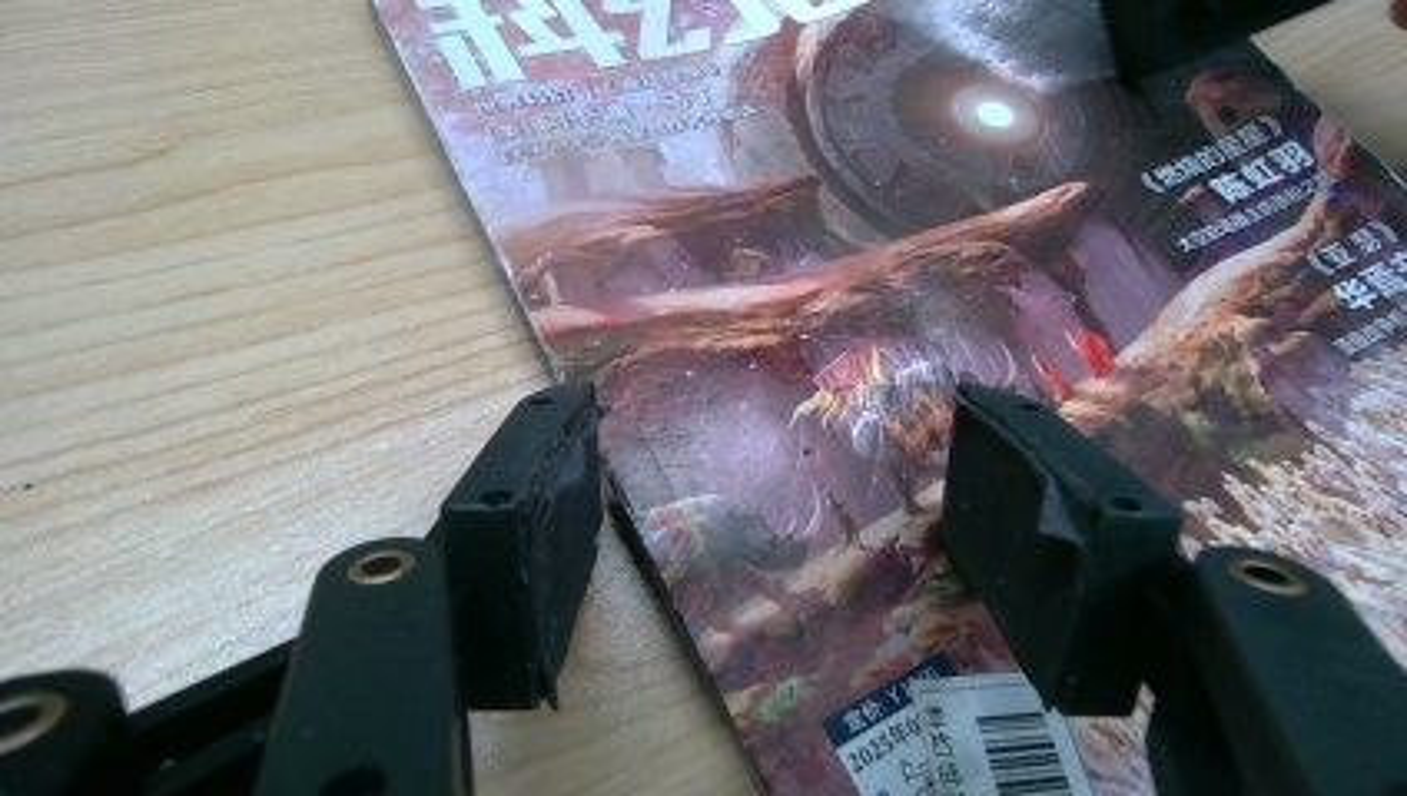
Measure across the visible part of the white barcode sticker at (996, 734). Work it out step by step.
Real span ≈ 1.7 cm
Opposite edges: (924, 734), (1070, 734)
Apparent span = 1070 - 924 = 146 px
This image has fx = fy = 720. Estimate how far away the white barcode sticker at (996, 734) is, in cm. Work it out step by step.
Distance = focal length × real span / apparent span = 720 × 1.7 / 146 = 8.4 cm
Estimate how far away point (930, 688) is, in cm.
8.4
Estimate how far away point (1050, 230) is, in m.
0.149
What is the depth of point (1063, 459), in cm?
7.6
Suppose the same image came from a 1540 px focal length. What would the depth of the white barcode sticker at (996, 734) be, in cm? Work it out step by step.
Distance = focal length × real span / apparent span = 1540 × 1.7 / 146 = 17.9 cm
